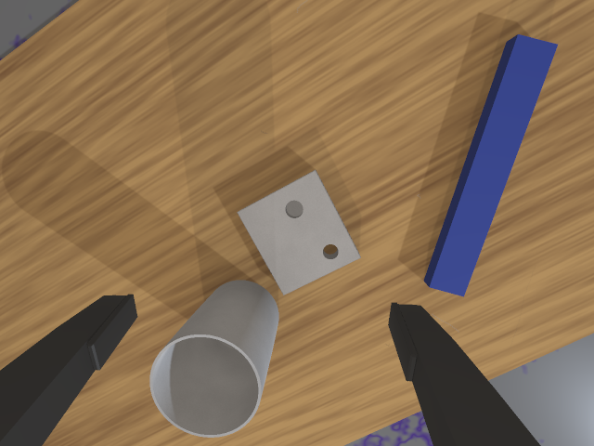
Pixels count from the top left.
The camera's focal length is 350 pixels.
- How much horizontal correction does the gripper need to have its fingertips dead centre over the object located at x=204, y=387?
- 8cm
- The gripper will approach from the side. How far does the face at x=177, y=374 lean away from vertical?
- 1°
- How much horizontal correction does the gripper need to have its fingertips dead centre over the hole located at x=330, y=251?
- 3cm
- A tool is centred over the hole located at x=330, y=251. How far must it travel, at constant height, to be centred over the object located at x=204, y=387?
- 8cm
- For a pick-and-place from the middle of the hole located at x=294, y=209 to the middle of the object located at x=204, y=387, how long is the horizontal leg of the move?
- 9cm
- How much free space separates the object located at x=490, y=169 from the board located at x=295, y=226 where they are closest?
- 5cm
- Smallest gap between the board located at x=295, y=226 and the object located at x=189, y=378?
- 1cm
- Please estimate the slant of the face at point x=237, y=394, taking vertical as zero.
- 1°
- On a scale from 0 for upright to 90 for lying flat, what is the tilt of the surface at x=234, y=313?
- 1°
